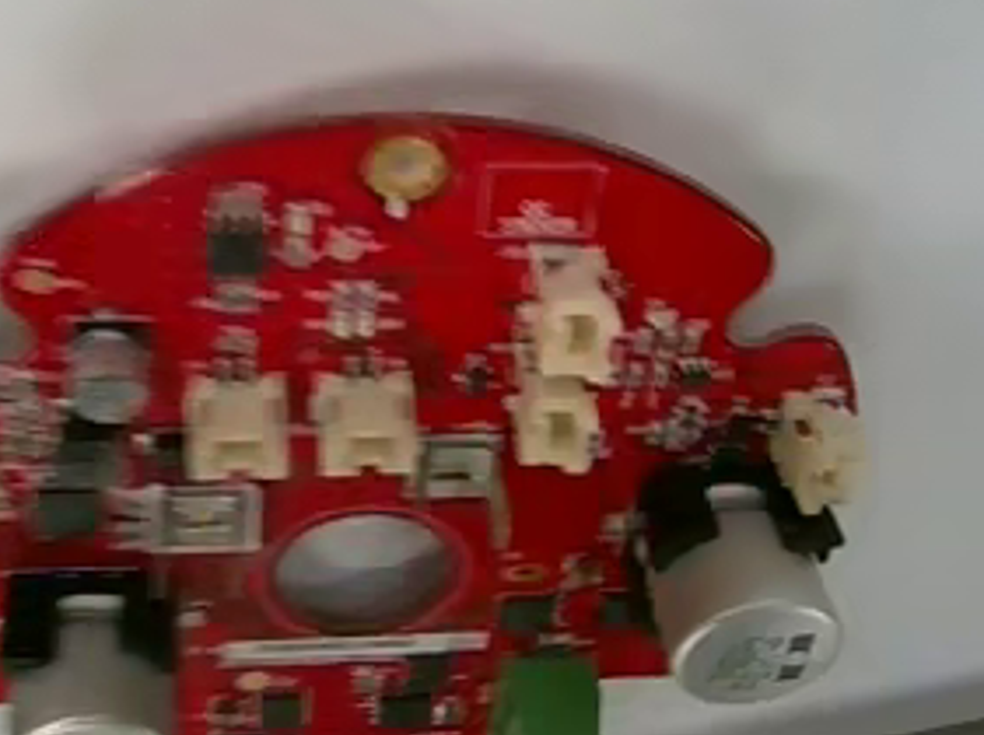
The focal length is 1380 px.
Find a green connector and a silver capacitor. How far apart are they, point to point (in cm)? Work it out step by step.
Green connector: at (548, 726), depth ≈ 14.4 cm
Silver capacitor: at (733, 617), depth ≈ 12.1 cm
Difference across the image ≈ 2.2 cm
Depth difference = 14.4 - 12.1 = 2.3 cm
Total distance = √(difference across the image² + depth difference²) = √(2.2² + 2.3²) = 3.2 cm
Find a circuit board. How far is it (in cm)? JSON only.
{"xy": [341, 439], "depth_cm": 11.8}
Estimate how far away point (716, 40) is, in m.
0.121
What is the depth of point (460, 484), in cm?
13.1
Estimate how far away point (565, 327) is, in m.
0.111
